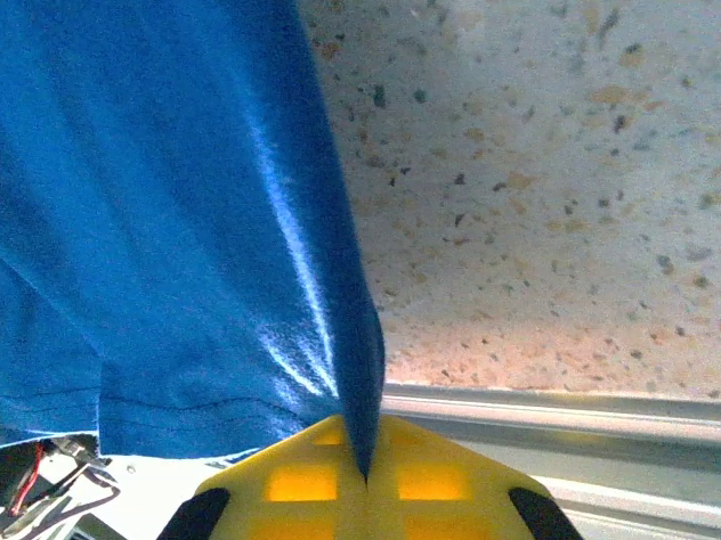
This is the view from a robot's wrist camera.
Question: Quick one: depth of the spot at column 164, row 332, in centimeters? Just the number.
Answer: 13.7

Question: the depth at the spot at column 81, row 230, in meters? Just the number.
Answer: 0.127

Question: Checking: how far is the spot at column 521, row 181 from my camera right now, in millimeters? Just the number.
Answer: 77

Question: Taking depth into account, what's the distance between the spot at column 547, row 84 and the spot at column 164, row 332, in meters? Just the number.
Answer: 0.122

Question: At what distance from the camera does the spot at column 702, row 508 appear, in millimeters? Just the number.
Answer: 113

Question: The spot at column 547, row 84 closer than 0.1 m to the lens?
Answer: yep

